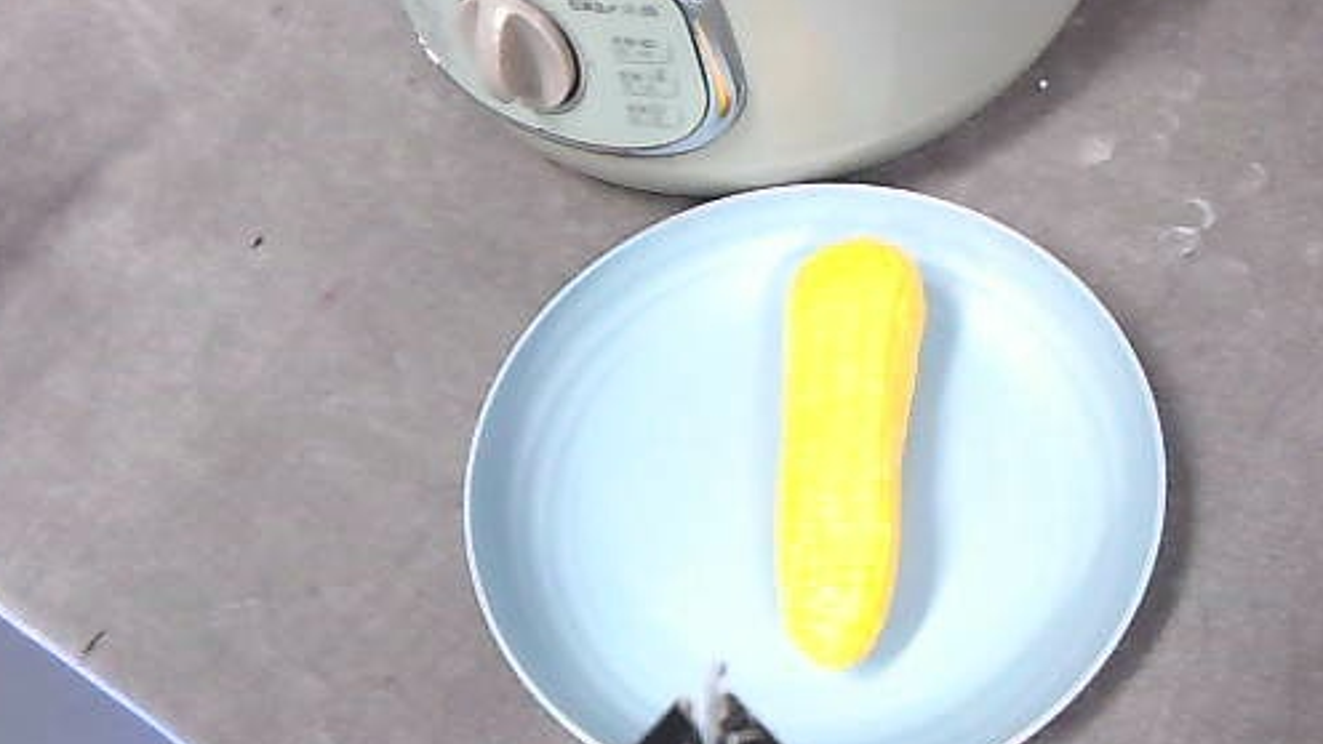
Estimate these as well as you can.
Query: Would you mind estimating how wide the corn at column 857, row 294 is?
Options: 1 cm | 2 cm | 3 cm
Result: 3 cm
